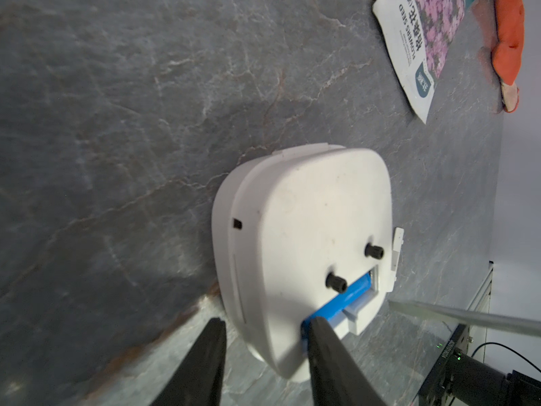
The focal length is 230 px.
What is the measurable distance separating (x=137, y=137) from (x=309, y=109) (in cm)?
9.2

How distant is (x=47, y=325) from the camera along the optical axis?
7.2 cm

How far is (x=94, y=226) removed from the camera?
0.077 m

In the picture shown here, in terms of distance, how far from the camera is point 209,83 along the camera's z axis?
0.096 meters

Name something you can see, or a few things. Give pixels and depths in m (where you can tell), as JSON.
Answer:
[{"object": "packet", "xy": [417, 52], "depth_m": 0.194}, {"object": "blurred pale rod", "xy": [483, 317]}, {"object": "alarm", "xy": [315, 224], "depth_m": 0.090}, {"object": "battery", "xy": [347, 295]}]

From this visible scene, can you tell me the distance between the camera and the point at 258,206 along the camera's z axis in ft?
0.255

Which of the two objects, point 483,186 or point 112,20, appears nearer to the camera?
point 112,20

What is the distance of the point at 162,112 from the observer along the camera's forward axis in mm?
86

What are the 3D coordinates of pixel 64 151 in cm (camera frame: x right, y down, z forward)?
(-6.6, -1.5, 7.0)

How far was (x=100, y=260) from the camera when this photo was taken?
7.9 centimetres

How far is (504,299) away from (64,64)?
0.832 meters

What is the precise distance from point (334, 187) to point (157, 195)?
0.233 feet

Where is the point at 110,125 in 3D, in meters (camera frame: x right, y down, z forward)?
(-0.055, -0.025, 0.076)

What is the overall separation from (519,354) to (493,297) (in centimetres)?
12.0

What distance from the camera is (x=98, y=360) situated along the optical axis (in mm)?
82

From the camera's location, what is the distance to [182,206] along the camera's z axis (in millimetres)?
94

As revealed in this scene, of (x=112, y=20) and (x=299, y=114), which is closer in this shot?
(x=112, y=20)

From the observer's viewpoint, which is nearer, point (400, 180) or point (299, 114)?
point (299, 114)
